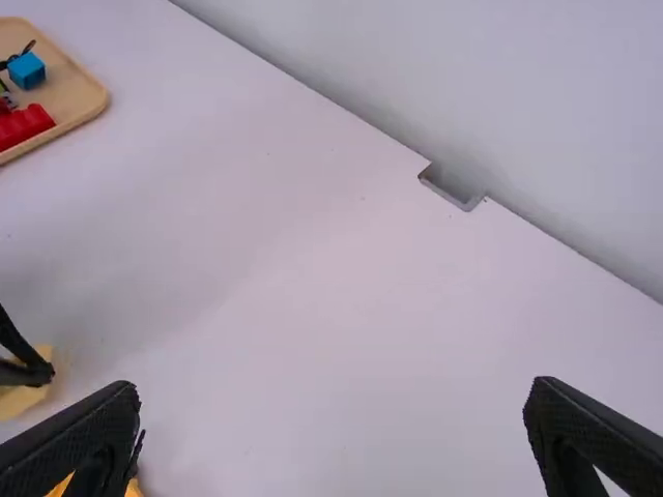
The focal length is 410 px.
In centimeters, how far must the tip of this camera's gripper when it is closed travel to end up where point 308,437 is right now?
21.2

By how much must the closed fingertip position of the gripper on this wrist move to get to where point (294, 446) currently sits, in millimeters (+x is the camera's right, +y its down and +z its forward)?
(-27, 100, 186)

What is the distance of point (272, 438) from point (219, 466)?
0.130 ft

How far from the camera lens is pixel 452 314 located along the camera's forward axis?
33.6cm

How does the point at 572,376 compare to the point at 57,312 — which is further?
the point at 57,312

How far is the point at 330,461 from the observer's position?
27.6 cm

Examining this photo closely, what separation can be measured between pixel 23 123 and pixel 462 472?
0.524 m

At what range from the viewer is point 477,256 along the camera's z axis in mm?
367

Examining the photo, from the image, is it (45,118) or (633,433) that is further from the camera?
(45,118)

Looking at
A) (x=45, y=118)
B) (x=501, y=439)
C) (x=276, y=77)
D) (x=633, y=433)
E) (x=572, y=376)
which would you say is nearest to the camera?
(x=633, y=433)

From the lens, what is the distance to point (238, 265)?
14.11 inches

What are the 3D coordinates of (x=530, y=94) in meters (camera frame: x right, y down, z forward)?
(0.166, -0.133, 0.337)

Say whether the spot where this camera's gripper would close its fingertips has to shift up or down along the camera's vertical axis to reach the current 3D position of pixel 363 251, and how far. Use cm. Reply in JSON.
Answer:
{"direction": "up", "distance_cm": 3.7}

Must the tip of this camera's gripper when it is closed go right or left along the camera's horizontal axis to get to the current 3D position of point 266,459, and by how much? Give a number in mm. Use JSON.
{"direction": "left", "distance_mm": 46}

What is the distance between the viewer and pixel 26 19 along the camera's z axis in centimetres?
55.3

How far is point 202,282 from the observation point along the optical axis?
34.9 centimetres

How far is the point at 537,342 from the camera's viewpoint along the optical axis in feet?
1.061

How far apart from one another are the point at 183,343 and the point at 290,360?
8.6 centimetres

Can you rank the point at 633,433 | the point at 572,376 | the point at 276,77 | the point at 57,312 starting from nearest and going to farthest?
the point at 633,433
the point at 572,376
the point at 57,312
the point at 276,77

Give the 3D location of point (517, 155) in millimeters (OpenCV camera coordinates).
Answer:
(174, -92, 381)

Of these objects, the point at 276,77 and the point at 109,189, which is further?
the point at 276,77

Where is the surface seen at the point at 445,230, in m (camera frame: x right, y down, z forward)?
(0.106, -0.022, 0.383)

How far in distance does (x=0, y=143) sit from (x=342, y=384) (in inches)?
16.62

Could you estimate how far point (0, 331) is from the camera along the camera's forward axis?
26.0 cm

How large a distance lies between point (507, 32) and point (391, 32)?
11.9cm

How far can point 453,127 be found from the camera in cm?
41.4

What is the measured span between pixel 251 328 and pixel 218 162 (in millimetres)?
193
